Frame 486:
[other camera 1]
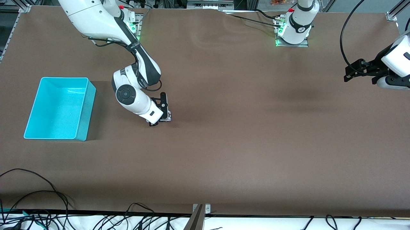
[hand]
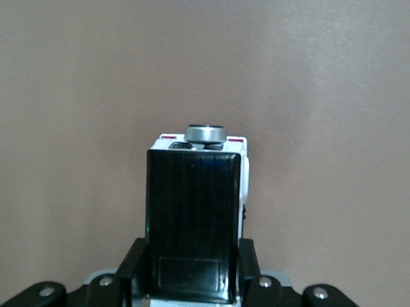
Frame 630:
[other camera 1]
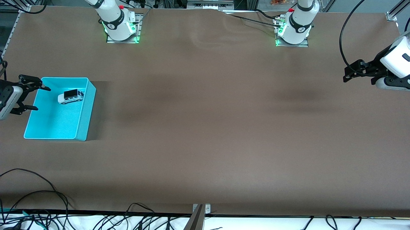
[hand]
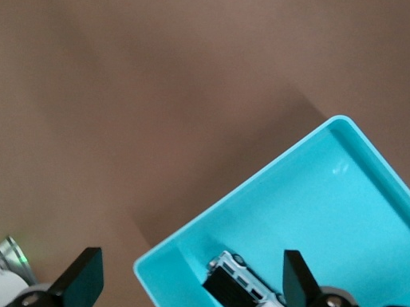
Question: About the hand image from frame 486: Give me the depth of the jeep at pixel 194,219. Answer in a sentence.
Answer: I'd say 0.132 meters.

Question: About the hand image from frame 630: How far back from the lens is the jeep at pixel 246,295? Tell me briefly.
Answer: Approximately 0.411 meters.

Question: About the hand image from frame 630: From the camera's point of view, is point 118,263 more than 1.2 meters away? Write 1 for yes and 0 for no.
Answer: 0

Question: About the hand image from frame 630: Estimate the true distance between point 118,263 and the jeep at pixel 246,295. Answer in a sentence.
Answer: My estimate is 0.237 meters.

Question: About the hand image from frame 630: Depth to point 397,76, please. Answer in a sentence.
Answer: The camera is 0.370 meters from point 397,76.

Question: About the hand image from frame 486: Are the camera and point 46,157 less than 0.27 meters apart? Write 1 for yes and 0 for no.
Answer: 1

